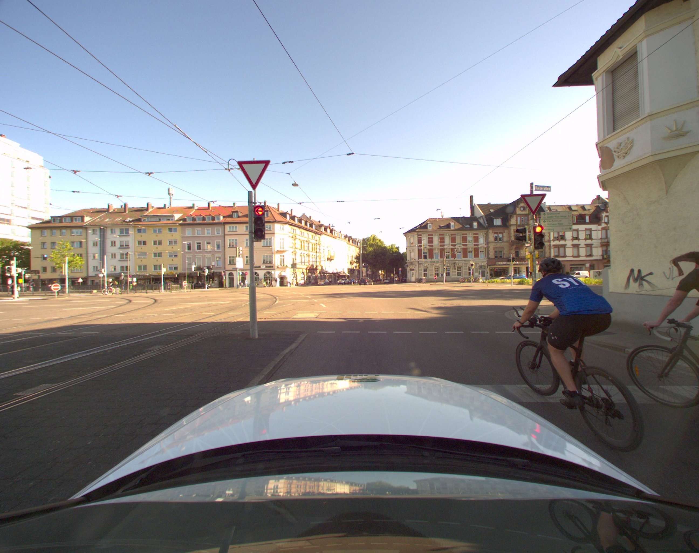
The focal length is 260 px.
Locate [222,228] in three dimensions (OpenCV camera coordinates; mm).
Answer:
(-29410, -10285, 58327)

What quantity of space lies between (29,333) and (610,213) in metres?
16.8

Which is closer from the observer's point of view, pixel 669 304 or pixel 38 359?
pixel 669 304

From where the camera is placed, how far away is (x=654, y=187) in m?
6.33

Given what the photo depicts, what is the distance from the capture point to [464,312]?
10.6 metres

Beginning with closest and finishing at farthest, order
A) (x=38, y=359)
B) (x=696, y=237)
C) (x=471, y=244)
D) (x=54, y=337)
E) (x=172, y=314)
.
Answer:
(x=38, y=359)
(x=696, y=237)
(x=54, y=337)
(x=172, y=314)
(x=471, y=244)

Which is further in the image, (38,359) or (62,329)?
(62,329)

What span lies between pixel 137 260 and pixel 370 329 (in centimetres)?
7089

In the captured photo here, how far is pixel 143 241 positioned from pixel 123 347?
6864cm

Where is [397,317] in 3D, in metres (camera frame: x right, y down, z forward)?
(1.50, 1.48, 9.18)

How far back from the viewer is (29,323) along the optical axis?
9.56 m

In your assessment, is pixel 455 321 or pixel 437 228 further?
pixel 437 228

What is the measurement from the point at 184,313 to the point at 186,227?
189 feet

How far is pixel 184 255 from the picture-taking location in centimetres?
5829

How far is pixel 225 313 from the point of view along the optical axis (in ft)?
36.0

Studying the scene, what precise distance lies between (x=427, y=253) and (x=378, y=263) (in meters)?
14.6

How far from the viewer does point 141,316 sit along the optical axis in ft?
34.4

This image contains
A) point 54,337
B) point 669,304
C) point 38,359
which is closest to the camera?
point 669,304

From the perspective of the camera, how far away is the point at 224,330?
7.22 m

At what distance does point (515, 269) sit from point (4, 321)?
67105mm

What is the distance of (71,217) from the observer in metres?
59.6

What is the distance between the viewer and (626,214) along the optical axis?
278 inches

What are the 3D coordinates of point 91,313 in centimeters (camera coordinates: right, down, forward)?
(-1246, 178, 1238)
